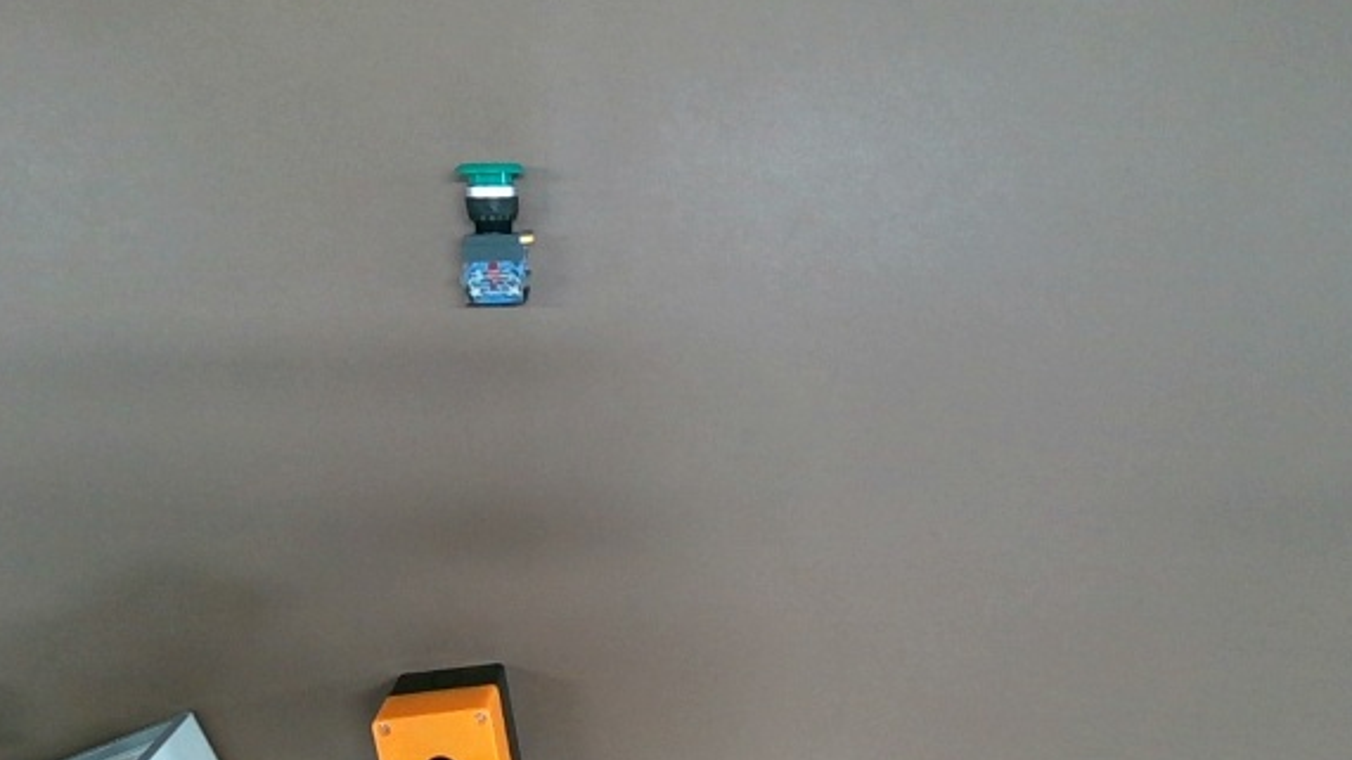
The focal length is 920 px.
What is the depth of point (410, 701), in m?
0.57
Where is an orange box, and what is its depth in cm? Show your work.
Location: (441, 730)
Opposite edges: (379, 759), (515, 739)
Size in pixels = sqrt((515 - 379)^2 + (759 - 739)^2) = 137 px
True size ≈ 8.3 cm
Distance from the camera = focal length * true size / size in pixels = 920 * 8.3 / 137 = 55.7 cm
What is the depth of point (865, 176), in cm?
53.6
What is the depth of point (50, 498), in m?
0.57
